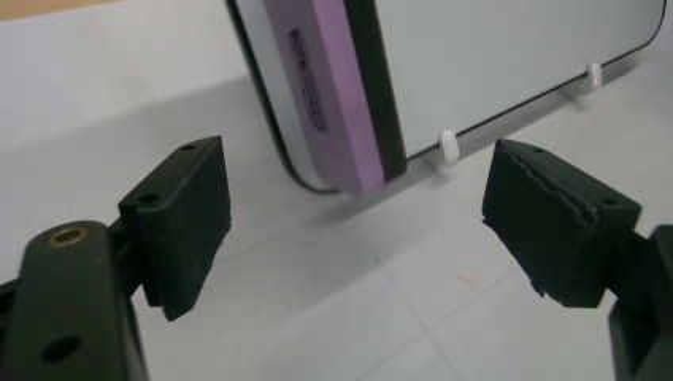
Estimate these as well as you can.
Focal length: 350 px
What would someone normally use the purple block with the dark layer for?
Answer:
Wiping marks off a whiteboard
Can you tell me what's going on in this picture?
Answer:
Two dark gripper fingers reach toward a purple and black eraser resting against a small whiteboard on a white surface.
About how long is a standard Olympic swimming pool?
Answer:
50 metres
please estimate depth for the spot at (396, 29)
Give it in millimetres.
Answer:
199
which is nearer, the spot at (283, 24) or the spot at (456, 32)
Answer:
spot at (283, 24)
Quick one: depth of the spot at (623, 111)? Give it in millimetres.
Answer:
312
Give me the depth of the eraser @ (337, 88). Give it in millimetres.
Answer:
140
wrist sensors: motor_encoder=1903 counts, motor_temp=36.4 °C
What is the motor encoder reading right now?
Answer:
1903 counts
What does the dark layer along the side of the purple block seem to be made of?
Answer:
Felt or a similar soft material
